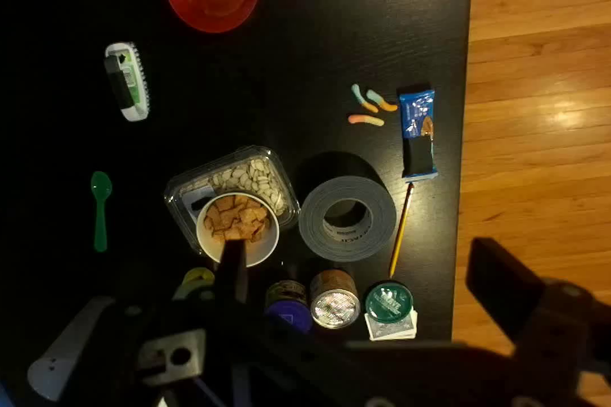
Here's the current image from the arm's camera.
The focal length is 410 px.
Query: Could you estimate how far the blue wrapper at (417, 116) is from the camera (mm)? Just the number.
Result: 620
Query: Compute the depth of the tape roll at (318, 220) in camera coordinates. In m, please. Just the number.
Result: 0.669
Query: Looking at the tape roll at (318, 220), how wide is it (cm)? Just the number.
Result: 15.6
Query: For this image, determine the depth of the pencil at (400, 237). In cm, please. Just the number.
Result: 71.7
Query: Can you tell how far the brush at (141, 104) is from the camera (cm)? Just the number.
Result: 59.2
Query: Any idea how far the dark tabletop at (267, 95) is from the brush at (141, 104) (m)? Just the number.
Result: 0.182
